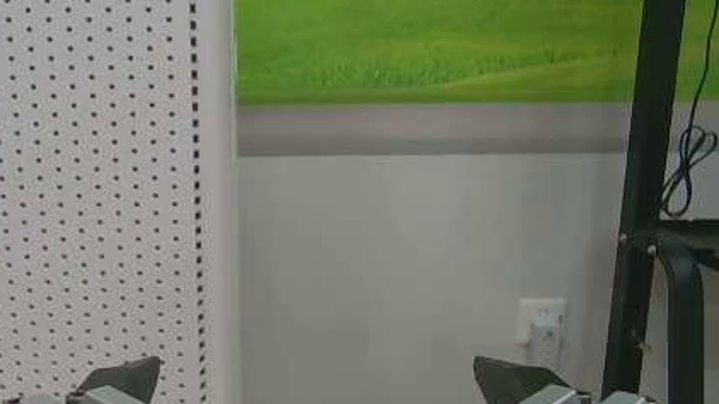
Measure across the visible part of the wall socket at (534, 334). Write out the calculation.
True size ≈ 7.9 cm
Endpoints: (517, 334), (564, 334)
Size in the image = 564 - 517 = 47 px
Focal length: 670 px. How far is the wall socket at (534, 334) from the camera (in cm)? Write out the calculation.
Distance = focal length · true size / size in the image = 670 · 7.9 / 47 = 112.6 cm
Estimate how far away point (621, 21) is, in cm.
107.9
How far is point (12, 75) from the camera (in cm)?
57.5
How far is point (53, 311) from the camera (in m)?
0.621
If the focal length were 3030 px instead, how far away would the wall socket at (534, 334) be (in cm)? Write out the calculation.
Distance = focal length · true size / size in the image = 3030 · 7.9 / 47 = 509.3 cm
